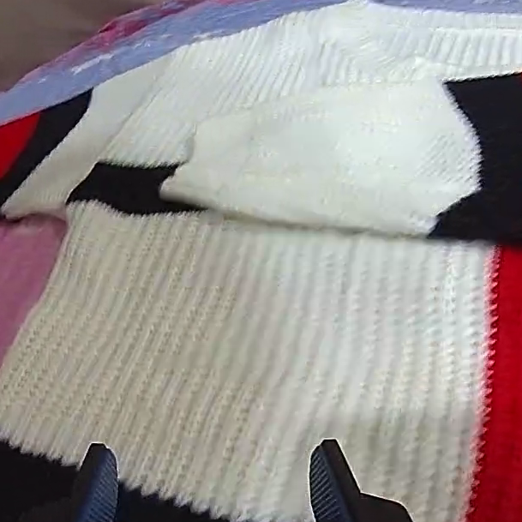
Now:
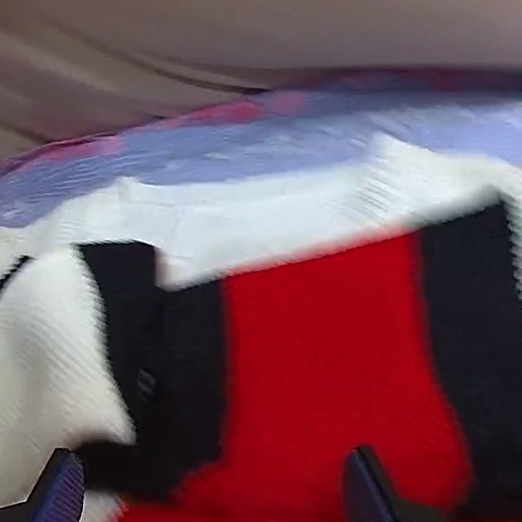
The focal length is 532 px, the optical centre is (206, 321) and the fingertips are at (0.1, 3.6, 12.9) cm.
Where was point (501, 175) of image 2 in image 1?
out of view
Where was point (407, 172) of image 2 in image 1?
out of view
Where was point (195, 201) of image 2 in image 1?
[446, 26]
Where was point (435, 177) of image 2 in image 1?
out of view
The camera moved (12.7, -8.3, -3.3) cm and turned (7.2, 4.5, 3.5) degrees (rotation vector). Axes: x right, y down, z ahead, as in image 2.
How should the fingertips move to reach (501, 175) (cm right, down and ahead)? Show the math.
Match in image 1: out of view, so can't triangulate
Estimated depth ≈ 24.2 cm
Right of the camera ≈ 15.6 cm
Down from the camera ≈ -7.7 cm
From the fingertips = (right, down, depth) − fingertips = (15.6, -7.7, 24.2) − (0.1, 3.6, 12.9) = (15.5, -11.3, 11.3) cm
Between the fingers? no
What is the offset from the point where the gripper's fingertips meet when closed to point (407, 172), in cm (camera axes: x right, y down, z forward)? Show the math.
Match in image 1: out of view, so can't triangulate
Estimated depth ≈ 26.9 cm
Right of the camera ≈ 11.1 cm
Down from the camera ≈ -8.2 cm
From the fingertips = (right, down, depth) − fingertips = (11.1, -8.2, 26.9) − (0.1, 3.6, 12.9) = (11.0, -11.8, 14.0) cm
Between the fingers? no
